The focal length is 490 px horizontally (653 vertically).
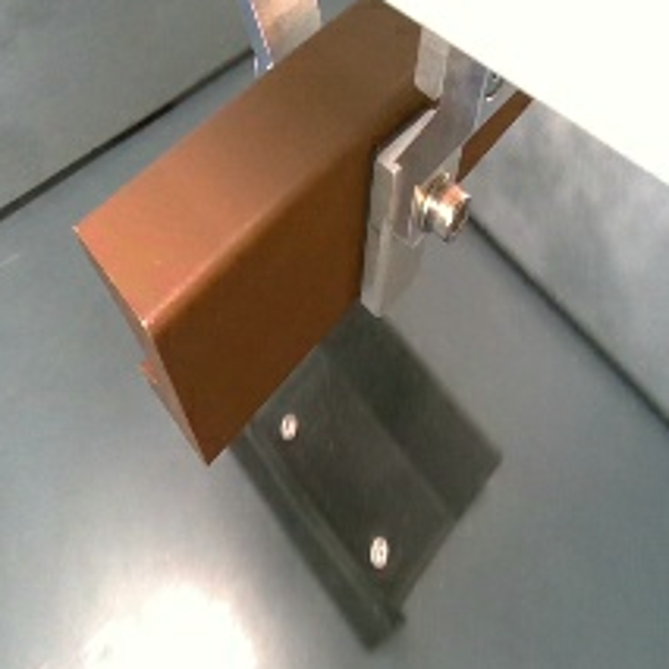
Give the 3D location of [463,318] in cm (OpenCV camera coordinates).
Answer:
(9.1, -0.8, 35.5)

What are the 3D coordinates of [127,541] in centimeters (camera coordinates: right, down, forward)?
(-11.7, 8.8, 26.9)

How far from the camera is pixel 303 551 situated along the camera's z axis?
0.278m

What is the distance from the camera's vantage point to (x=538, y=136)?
36.1 centimetres

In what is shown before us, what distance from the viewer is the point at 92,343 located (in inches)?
12.34

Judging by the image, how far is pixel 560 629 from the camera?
0.280 meters

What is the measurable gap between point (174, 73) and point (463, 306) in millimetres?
268

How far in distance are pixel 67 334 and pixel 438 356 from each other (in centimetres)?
24.8

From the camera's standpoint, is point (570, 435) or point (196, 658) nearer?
point (196, 658)

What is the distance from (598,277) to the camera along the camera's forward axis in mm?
349

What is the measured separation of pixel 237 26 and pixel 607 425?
372mm

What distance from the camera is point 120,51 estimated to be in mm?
369

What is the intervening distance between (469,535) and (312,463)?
0.099 metres

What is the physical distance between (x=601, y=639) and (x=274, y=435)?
0.672ft

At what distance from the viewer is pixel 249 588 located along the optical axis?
0.268 meters

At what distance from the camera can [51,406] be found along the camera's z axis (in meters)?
0.294

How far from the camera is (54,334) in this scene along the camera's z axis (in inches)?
12.31

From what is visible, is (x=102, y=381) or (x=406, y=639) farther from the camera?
(x=102, y=381)

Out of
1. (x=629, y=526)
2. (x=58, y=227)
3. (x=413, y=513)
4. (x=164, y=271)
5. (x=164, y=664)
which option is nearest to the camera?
(x=164, y=271)

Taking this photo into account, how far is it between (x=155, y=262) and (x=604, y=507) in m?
0.312

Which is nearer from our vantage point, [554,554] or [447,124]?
[447,124]

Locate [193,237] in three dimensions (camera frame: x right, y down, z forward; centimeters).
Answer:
(-2.8, -1.4, 9.6)

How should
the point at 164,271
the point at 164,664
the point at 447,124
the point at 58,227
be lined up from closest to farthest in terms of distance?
the point at 164,271 → the point at 447,124 → the point at 164,664 → the point at 58,227
